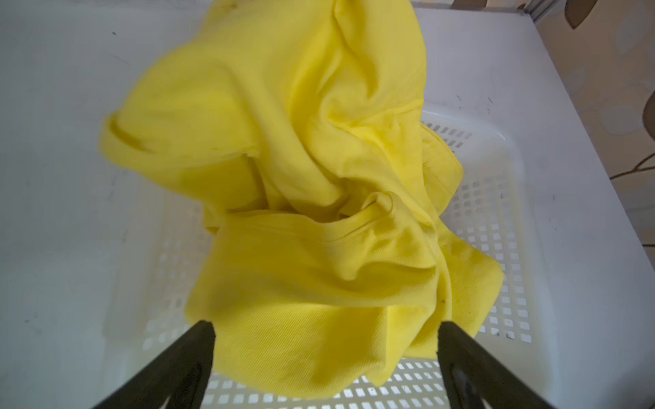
Which is closer: the trousers at pixel (311, 198), the spot at (276, 129)?

the spot at (276, 129)

What's the distance to the white basket at pixel (496, 220) from the camera position? A rough figure will do.

~0.26 m

Tell me which of the spot at (257, 21) and the spot at (400, 229) is more distant from the lens.

the spot at (400, 229)

